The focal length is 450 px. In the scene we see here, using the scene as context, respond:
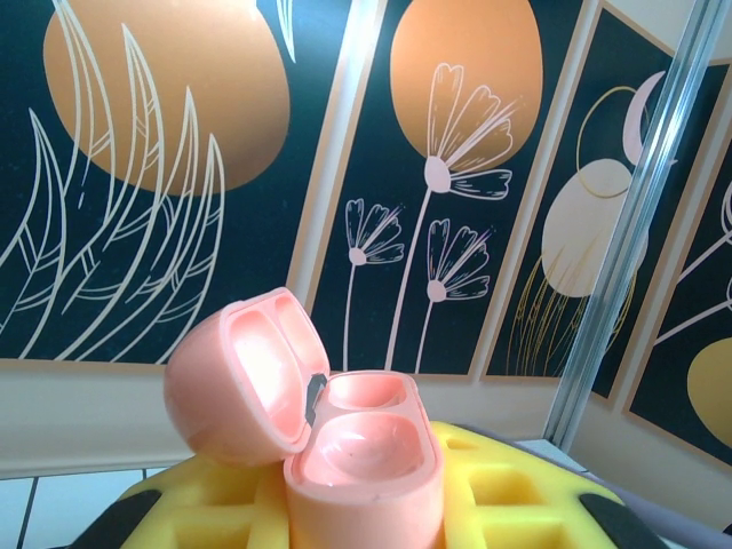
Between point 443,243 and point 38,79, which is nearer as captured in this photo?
point 38,79

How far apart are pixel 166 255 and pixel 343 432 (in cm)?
47.3

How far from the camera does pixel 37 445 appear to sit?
0.484 m

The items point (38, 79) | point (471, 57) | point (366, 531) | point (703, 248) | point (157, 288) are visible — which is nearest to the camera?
point (366, 531)

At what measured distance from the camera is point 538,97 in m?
0.671

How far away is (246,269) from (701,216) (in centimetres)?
73.9

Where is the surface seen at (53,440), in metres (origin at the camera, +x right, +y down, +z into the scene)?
(-0.340, 0.179, 0.490)

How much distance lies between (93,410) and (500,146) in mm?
629

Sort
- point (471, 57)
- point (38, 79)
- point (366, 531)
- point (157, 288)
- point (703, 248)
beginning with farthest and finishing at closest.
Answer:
point (703, 248)
point (471, 57)
point (157, 288)
point (38, 79)
point (366, 531)

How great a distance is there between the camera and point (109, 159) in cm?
44.5

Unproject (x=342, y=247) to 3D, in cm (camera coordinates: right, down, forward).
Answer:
(-2.8, -3.8, 58.9)

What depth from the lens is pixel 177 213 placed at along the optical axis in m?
0.487

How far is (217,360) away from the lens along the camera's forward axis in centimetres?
6.3

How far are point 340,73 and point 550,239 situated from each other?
0.455 meters

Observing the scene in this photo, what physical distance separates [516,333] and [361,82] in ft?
1.624

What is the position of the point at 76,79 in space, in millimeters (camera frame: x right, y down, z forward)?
(-267, -184, 416)

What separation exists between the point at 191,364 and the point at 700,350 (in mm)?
879

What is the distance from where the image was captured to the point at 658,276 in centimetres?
79.5

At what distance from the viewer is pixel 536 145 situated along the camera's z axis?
2.284 ft

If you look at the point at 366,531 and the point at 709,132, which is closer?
the point at 366,531

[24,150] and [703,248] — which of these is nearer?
[24,150]

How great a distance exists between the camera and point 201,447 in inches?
2.63

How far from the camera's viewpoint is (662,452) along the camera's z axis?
29.53 inches
